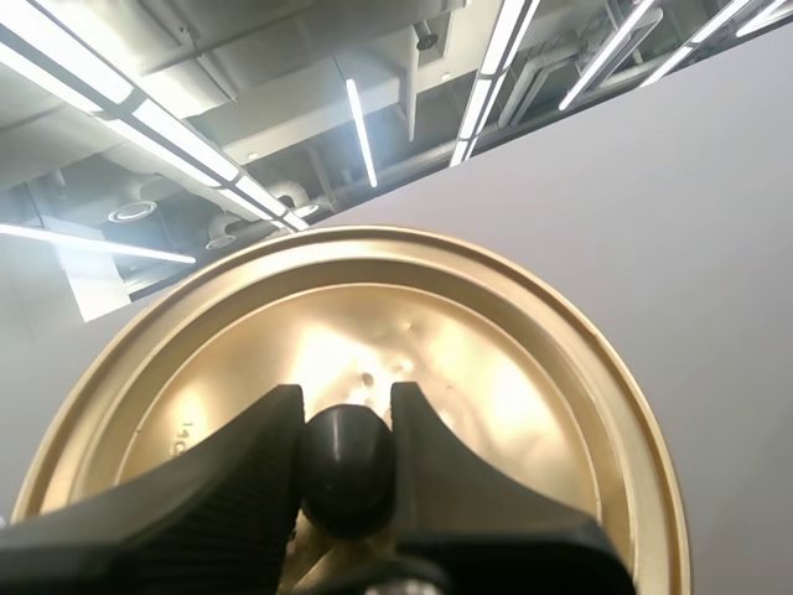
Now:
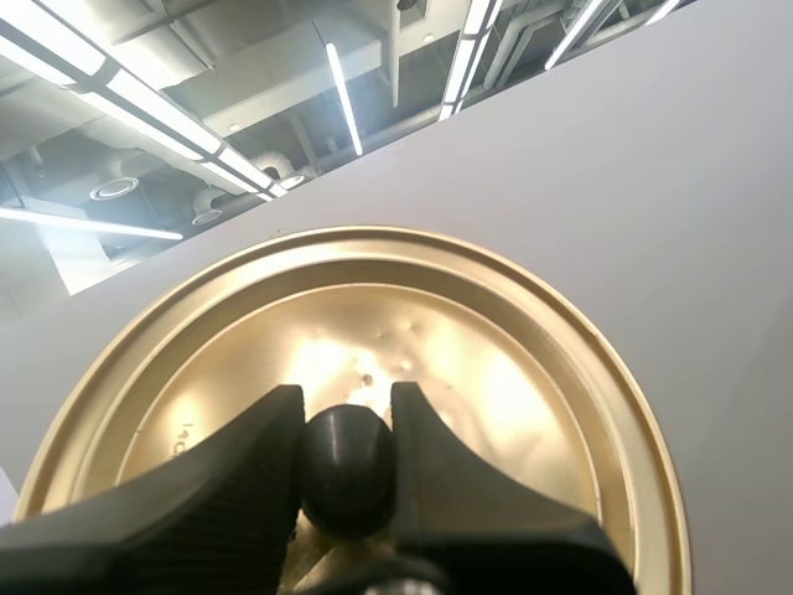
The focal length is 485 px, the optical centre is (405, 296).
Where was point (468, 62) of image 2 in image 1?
[485, 100]
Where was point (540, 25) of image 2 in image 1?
[556, 67]
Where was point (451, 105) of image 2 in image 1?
[466, 141]
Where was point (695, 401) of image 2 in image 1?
[721, 459]
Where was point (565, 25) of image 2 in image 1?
[580, 68]
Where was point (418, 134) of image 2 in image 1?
[438, 174]
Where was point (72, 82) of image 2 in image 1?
[99, 109]
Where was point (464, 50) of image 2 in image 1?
[480, 89]
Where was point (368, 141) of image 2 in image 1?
[383, 174]
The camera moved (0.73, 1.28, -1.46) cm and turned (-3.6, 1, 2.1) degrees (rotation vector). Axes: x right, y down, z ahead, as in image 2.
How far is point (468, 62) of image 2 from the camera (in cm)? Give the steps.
Match in image 1: (485, 100)
Lens distortion: small
With the camera's turn undone = (485, 100) rotated by (3.6, -1, -2.1) degrees = (470, 61)
Shift in x = 470 - 468 = 2 px, too small to triangulate
Depth by eye ~ 364.0 cm
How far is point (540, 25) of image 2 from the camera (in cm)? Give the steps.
Match in image 1: (556, 67)
Lens distortion: small
With the camera's turn undone = (556, 67) rotated by (3.6, -1, -2.1) degrees = (542, 24)
Shift in x = 542 - 540 = 2 px, too small to triangulate
Depth by eye ~ 439.6 cm
